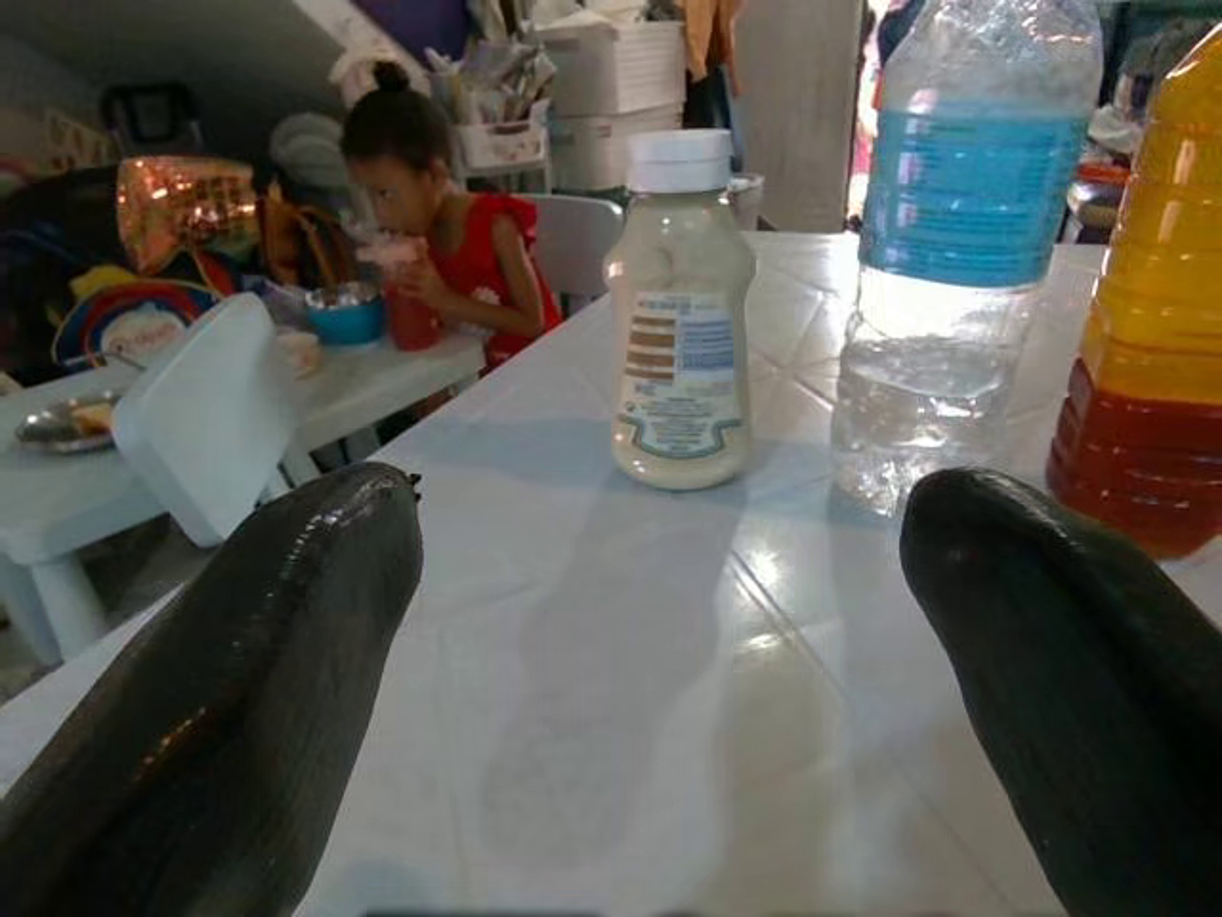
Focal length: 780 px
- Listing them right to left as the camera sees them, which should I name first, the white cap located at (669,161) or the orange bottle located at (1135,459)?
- the orange bottle
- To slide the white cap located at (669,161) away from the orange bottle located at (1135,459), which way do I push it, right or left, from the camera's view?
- left
